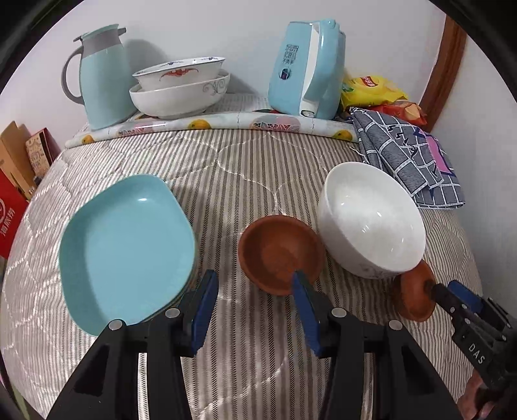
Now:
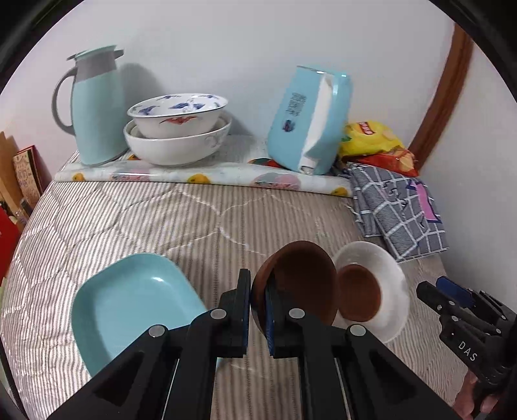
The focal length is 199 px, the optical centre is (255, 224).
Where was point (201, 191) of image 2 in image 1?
[201, 135]
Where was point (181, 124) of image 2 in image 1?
[180, 76]
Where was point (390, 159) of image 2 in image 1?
[396, 109]
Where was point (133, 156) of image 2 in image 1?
[139, 117]
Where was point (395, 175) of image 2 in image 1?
[401, 122]
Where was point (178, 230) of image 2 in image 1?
[175, 166]
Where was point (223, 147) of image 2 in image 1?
[226, 102]
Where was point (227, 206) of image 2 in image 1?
[226, 144]
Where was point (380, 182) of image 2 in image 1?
[385, 125]
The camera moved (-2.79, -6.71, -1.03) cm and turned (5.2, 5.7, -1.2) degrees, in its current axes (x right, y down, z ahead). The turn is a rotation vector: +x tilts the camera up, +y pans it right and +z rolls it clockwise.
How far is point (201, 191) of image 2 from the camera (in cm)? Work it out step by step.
In image 1: (201, 135)
Lens distortion: too large to triangulate
Depth ≈ 30.0 cm
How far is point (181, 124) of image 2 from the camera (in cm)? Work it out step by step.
In image 1: (180, 76)
Lens distortion: too large to triangulate
Depth ≈ 24.6 cm
